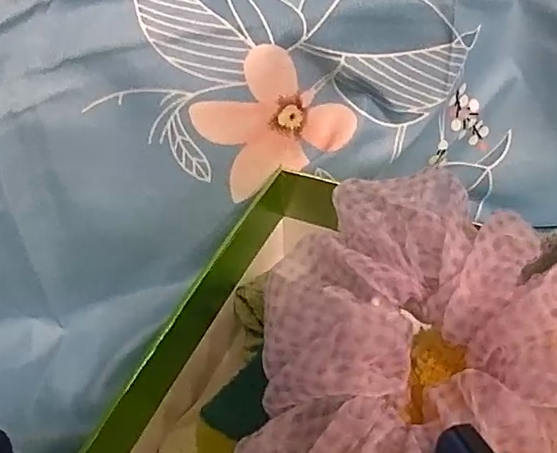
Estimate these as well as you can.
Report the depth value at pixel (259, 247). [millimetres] 272
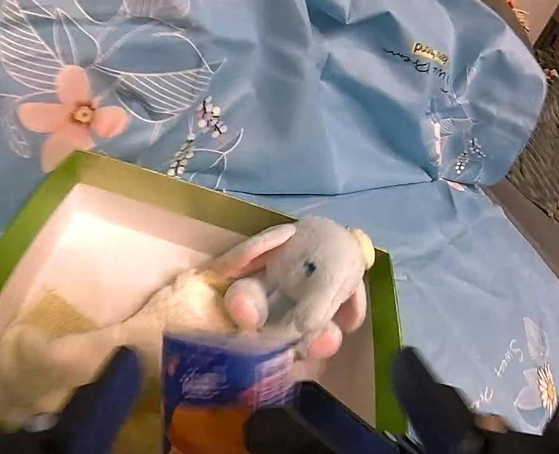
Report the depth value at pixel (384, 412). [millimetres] 209
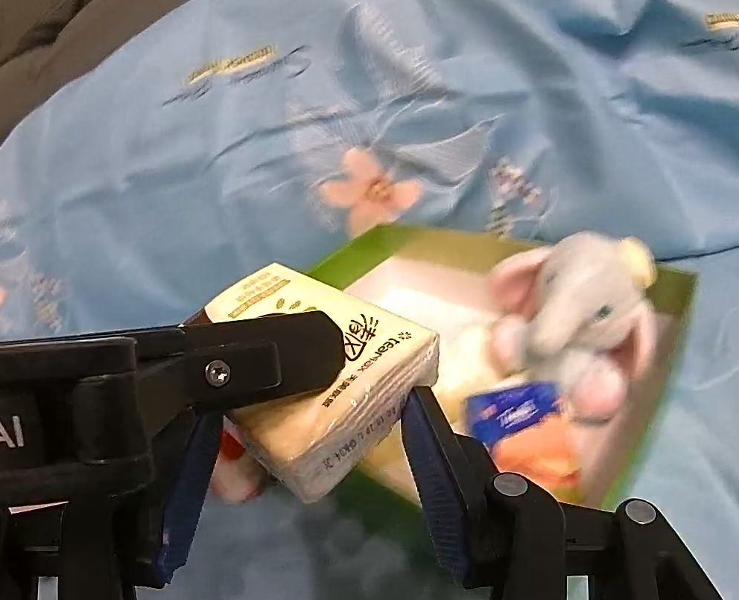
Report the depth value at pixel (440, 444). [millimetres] 97
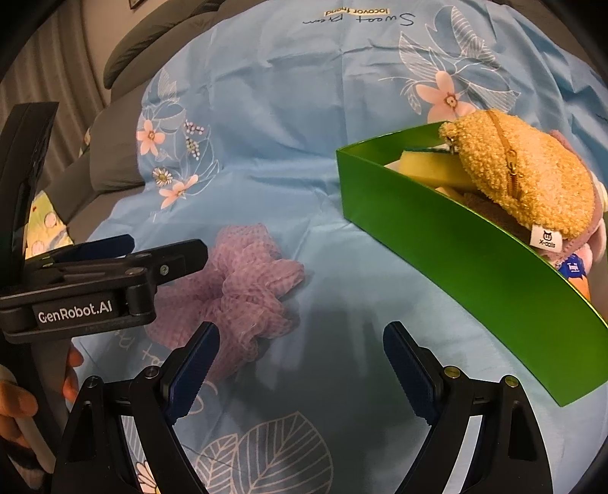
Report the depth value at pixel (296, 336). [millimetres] 152
